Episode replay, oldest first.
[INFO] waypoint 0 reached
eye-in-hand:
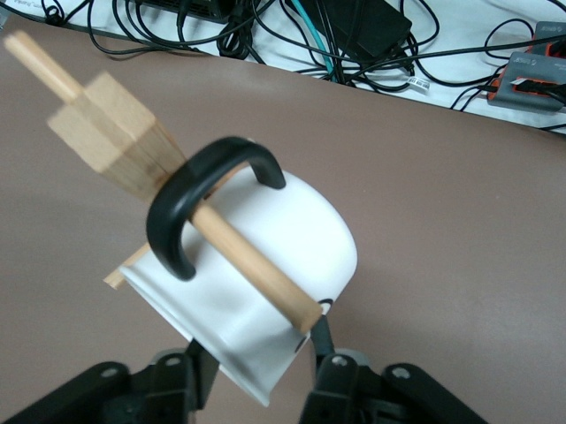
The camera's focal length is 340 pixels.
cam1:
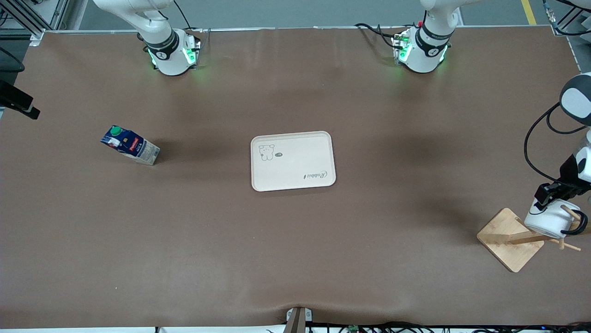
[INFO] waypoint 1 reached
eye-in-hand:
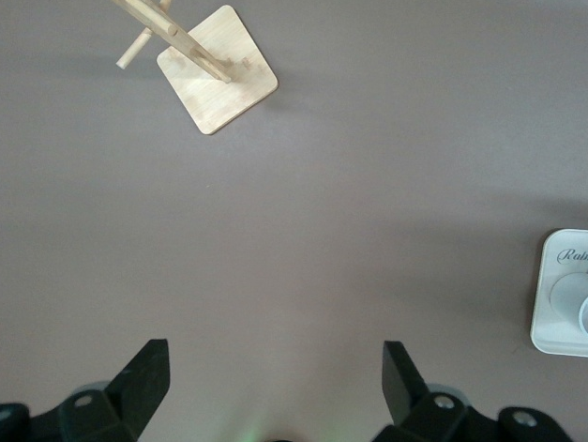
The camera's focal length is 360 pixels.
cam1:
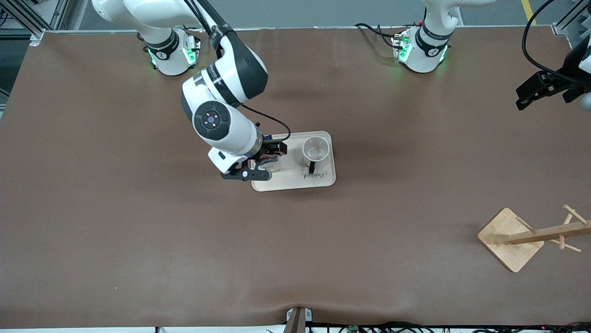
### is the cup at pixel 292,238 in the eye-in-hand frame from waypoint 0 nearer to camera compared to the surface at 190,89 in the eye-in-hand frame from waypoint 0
Yes.

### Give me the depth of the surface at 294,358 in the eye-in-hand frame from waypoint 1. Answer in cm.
Depth: 68.9 cm.

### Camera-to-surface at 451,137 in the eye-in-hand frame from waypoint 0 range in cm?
Somewhere near 47.2 cm.

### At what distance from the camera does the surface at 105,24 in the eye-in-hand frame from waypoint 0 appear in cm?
Around 50.6 cm.

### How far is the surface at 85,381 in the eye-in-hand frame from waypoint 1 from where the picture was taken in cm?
Depth: 74.8 cm.

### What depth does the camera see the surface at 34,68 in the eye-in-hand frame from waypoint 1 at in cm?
Close to 66.9 cm.

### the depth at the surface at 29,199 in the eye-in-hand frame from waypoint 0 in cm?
It's about 44.9 cm away.

